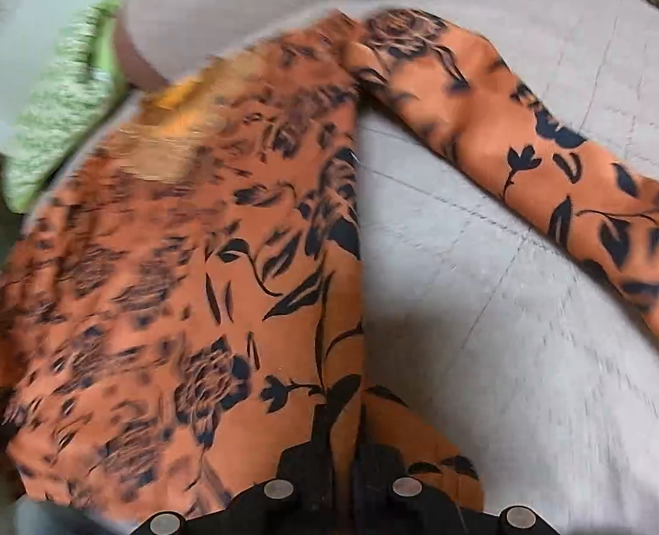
Is the distance from the camera to the spot at pixel (177, 144) greater than the distance to the spot at pixel (615, 369)? (Y/N)
Y
Depth to the spot at pixel (623, 375), please.
0.112 m
Compute the norm of the vector from the spot at pixel (615, 369) to the spot at pixel (425, 445).
0.091 m
If you measured straight from the spot at pixel (56, 153) to the spot at pixel (177, 144) with a ruler, what would you get?
0.605 m
The spot at pixel (425, 445) is how far from the camera?
0.109 m
Range to the spot at pixel (600, 482)?
0.100 m
The spot at pixel (56, 153) closer than 0.4 m to the lens? (Y/N)
N
Quick one: depth of the spot at pixel (460, 182)?
0.188 m
